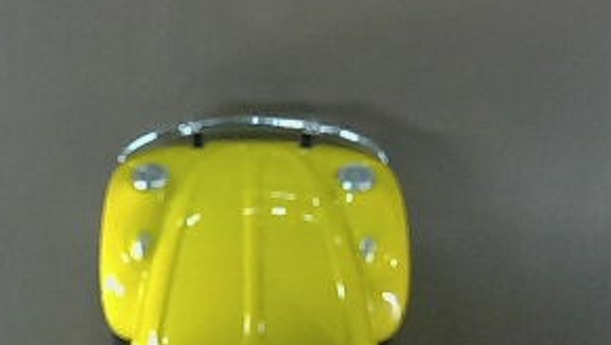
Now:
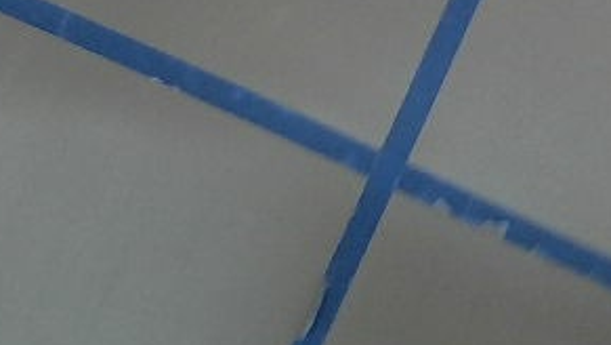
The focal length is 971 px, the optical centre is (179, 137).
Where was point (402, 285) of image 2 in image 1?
out of view
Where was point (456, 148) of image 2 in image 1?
out of view
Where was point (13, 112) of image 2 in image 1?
out of view
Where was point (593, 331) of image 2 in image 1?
out of view
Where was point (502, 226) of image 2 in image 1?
out of view
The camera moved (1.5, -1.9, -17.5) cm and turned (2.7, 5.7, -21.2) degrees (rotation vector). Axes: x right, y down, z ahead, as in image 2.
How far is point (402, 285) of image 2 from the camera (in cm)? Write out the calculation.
Match in image 1: out of view, so can't triangulate
Estimated depth ≈ 34.9 cm
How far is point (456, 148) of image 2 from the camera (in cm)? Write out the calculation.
Match in image 1: out of view, so can't triangulate
Estimated depth ≈ 34.6 cm
